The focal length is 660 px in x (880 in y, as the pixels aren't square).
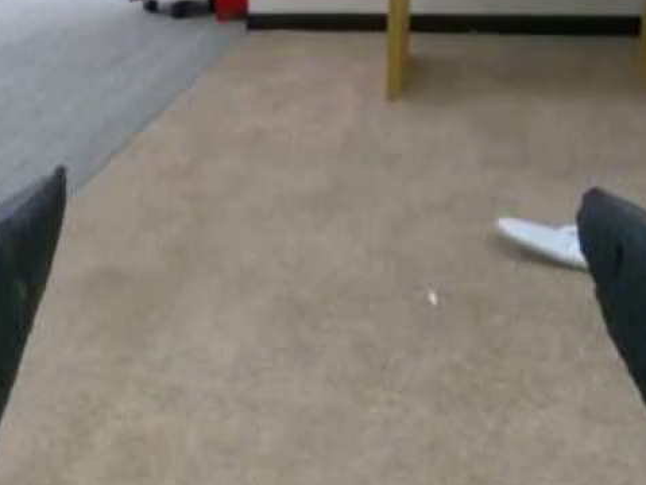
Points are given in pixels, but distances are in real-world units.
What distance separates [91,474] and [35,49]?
177.1 centimetres

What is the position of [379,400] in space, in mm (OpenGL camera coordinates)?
(65, -137, -772)

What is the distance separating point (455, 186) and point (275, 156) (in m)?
0.370

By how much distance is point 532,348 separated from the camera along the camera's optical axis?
0.848 metres

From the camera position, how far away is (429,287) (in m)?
0.962

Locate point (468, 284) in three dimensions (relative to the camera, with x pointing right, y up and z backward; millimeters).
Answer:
(210, -45, -967)

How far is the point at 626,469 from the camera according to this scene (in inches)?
27.31

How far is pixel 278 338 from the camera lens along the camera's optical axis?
0.865 m

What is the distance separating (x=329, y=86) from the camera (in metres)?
1.718

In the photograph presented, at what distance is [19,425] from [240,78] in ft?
3.912

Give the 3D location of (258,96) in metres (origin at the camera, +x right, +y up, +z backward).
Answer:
(-0.166, 0.284, -1.674)

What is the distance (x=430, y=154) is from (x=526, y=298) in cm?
45.4

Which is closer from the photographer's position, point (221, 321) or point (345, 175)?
point (221, 321)

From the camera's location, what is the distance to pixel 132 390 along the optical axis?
790mm

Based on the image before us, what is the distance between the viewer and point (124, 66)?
1959mm

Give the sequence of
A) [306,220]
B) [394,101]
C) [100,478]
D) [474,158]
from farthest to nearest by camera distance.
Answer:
1. [394,101]
2. [474,158]
3. [306,220]
4. [100,478]

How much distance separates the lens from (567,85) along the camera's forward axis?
5.547 feet

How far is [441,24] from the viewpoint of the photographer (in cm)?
215.2

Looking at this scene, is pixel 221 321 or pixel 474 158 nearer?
pixel 221 321

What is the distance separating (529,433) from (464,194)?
0.519m

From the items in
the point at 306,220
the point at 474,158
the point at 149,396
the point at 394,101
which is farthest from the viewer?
the point at 394,101

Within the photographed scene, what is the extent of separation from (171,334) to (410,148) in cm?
66.8
